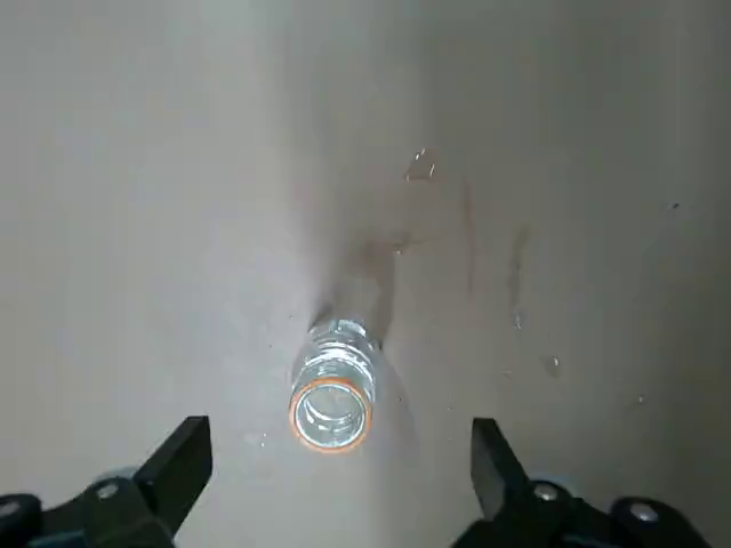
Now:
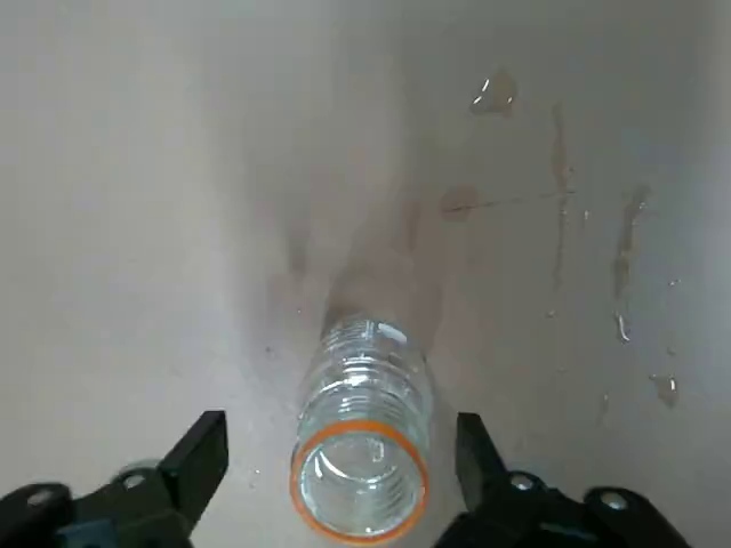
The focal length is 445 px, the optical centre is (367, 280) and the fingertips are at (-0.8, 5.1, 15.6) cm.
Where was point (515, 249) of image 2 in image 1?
[439, 270]
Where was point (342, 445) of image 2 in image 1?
[318, 395]
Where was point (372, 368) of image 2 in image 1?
[340, 350]
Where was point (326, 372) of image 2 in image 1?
[309, 354]
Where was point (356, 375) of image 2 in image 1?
[329, 353]
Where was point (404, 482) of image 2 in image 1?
[356, 415]
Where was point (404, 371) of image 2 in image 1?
[360, 351]
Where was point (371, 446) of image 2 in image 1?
[335, 395]
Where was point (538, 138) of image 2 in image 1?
[451, 197]
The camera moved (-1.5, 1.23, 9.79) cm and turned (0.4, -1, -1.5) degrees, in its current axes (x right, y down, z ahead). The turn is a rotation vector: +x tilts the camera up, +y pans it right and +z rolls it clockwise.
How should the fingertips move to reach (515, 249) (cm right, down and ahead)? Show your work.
Match in image 1: (439, 270)
Lens distortion: small
Without the rotation = (439, 270) rotated by (-0.4, 1, 1.5) degrees = (447, 275)
Shift in x = 447 - 515 = -68 px
Pixels from centre = 447 - 367 = 80 px
Depth = (focal length * move right - pixels from centre * move ahead) / shift = (445 * (-1.5) - 80 * 9.79) / (-68) = (-667.5 - 783.2) / (-68) = -1450.7 / (-68) = 21.3 cm
Right of the camera = (x - centre x) * depth / focal length = (515 - 367) * 21.3 / 445 = 7.1 cm
Down from the camera = (y - centre y) * depth / focal length = (249 - 280) * 21.3 / 445 = -1.5 cm
Offset = (right, down, depth) - fingertips = (7.1, -1.5, 21.3) - (-0.8, 5.1, 15.6) = (7.9, -6.6, 5.7) cm
Between the fingers? no
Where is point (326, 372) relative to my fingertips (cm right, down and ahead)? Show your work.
Match in image 1: (309, 354)
Lens distortion: small, but the shift is too small to rely on once the turn is undone
Depth ~ 20.7 cm
Right of the camera = (x - centre x) * depth / focal length = (326 - 367) * 20.7 / 445 = -1.9 cm
Down from the camera = (y - centre y) * depth / focal length = (372 - 280) * 20.7 / 445 = 4.3 cm
Offset = (right, down, depth) - fingertips = (-1.9, 4.3, 20.7) - (-0.8, 5.1, 15.6) = (-1.1, -0.8, 5.1) cm
Between the fingers? no
